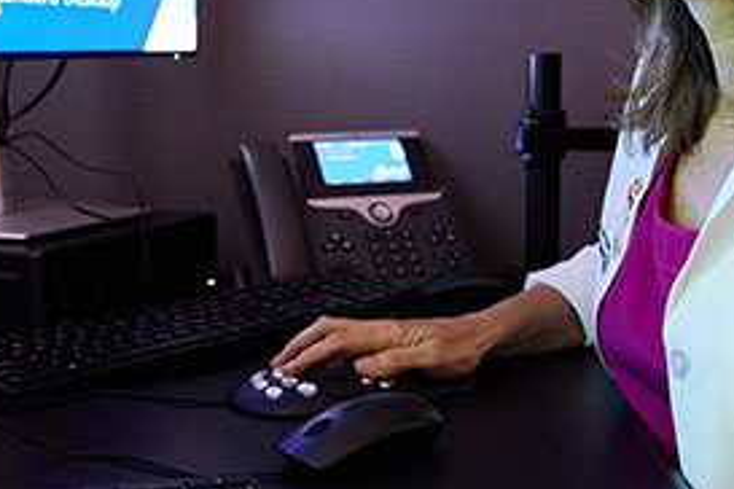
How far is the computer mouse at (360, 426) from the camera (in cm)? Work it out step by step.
Edge pixels: (276, 450), (443, 415)
Real size parallel to the image plane ≈ 11.2 cm
Apparent size = √((443 - 276)² + (450 - 415)²) = 171 px
Focal length ≈ 1190 px
Depth = focal length × real size / apparent size = 1190 × 11.2 / 171 = 77.9 cm
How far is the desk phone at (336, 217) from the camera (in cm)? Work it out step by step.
Edge pixels: (244, 213), (453, 207)
Real size parallel to the image plane ≈ 27.5 cm
Apparent size = √((453 - 244)² + (213 - 207)²) = 209 px
Depth = focal length × real size / apparent size = 1190 × 27.5 / 209 = 156.6 cm
